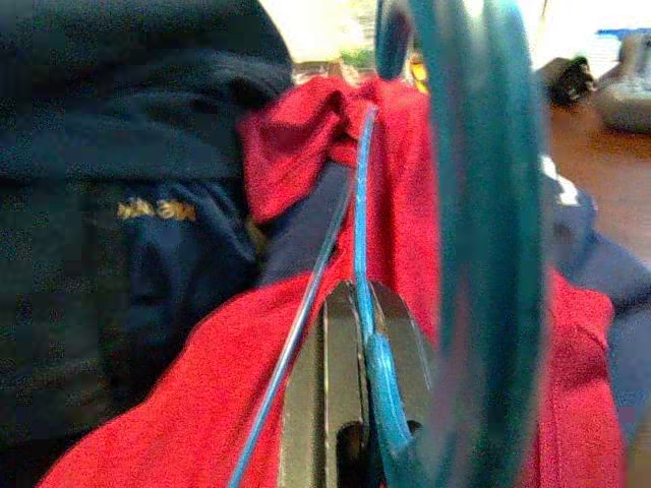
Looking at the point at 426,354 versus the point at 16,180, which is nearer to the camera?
the point at 426,354

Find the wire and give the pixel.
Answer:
(359,255)

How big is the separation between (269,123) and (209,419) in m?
0.168

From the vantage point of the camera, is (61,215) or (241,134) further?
(241,134)

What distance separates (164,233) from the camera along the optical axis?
0.675 feet

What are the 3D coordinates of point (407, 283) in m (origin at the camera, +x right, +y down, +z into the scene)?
(0.030, 0.016, 0.149)

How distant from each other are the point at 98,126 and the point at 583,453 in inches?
8.87

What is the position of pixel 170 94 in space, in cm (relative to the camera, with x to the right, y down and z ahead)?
(-8.0, -7.6, 21.8)

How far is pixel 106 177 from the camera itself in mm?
192

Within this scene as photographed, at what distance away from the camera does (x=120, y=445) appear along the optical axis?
14.4 cm

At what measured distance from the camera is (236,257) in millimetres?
233

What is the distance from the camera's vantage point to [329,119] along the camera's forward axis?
0.254 metres

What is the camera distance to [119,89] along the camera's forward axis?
7.98 inches

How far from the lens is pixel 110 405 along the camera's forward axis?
0.196 m

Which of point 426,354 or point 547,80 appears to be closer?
point 426,354

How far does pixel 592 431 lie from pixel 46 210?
0.216 m

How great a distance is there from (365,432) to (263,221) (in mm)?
183

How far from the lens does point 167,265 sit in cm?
20.7
